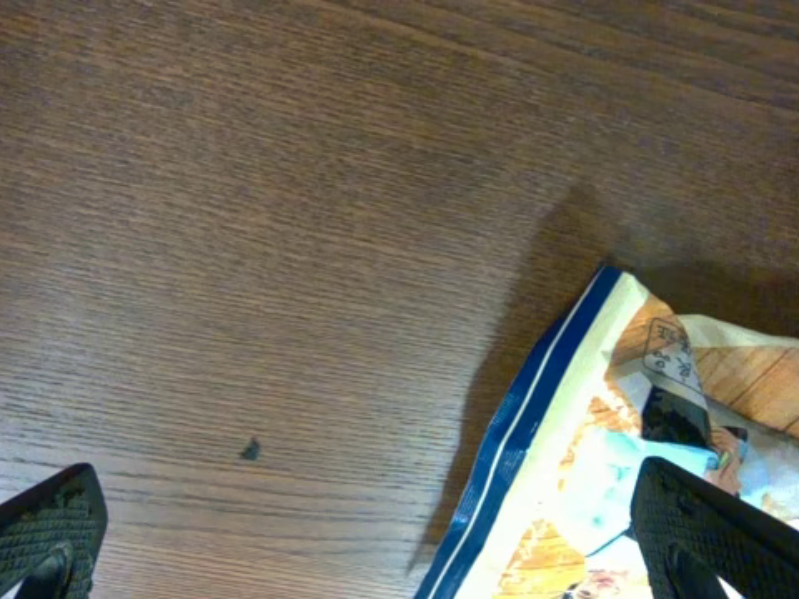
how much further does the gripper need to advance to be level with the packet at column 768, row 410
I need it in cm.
5.6 centimetres.
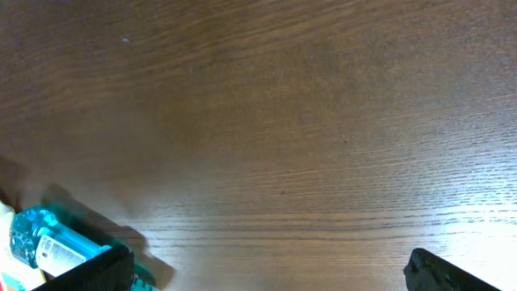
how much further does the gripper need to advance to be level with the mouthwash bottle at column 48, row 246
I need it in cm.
16.8 centimetres.
